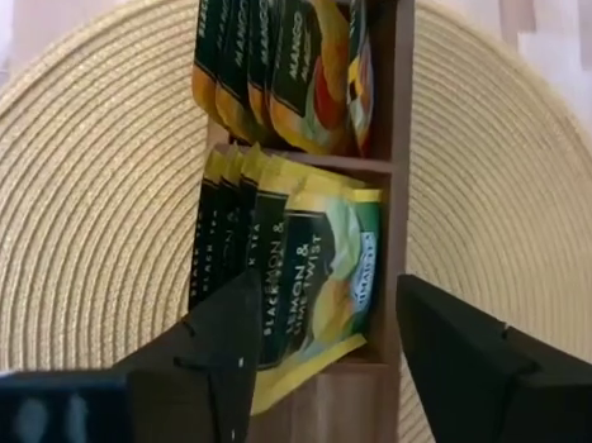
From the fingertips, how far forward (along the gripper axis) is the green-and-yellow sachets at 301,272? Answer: 1.4 cm.
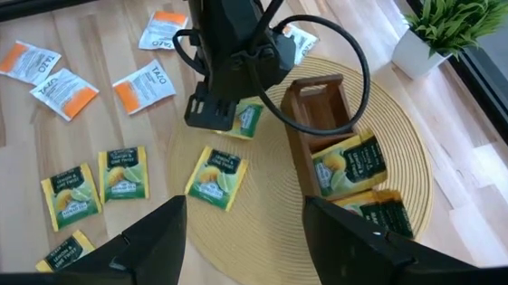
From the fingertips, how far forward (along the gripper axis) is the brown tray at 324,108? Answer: 31.2 cm.
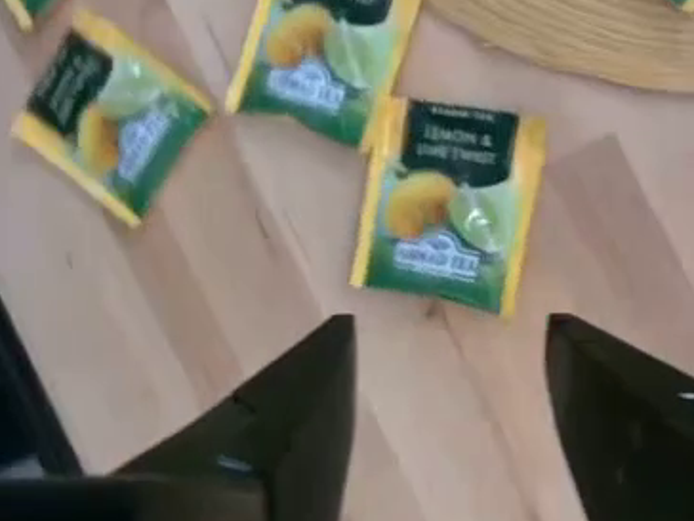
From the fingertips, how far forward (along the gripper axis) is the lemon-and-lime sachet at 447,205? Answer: 13.1 cm.
